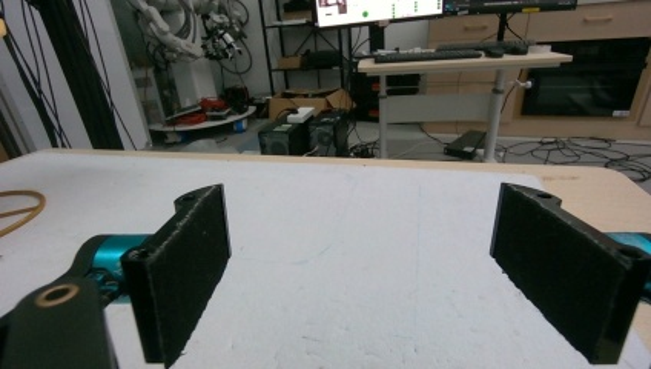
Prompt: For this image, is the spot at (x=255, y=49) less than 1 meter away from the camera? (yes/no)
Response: no

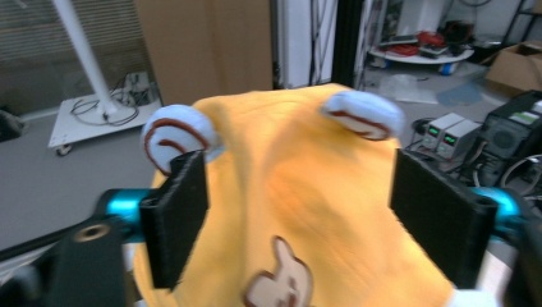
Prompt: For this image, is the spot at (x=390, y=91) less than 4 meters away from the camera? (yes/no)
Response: yes

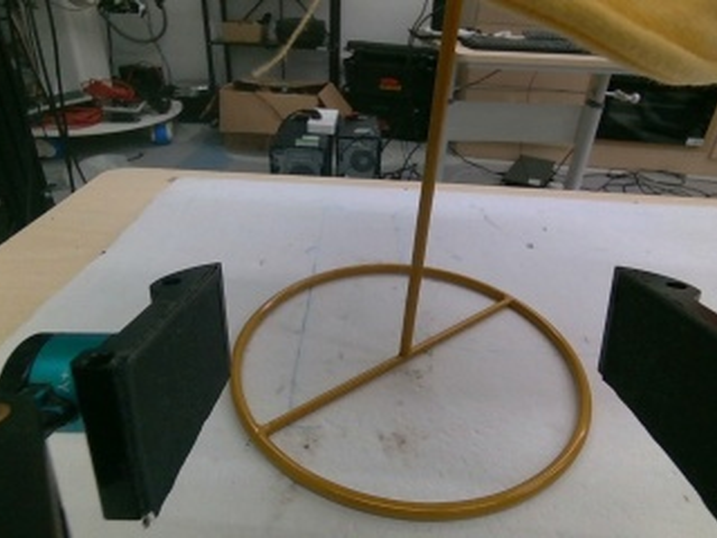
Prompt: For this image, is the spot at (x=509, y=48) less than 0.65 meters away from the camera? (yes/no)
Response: no

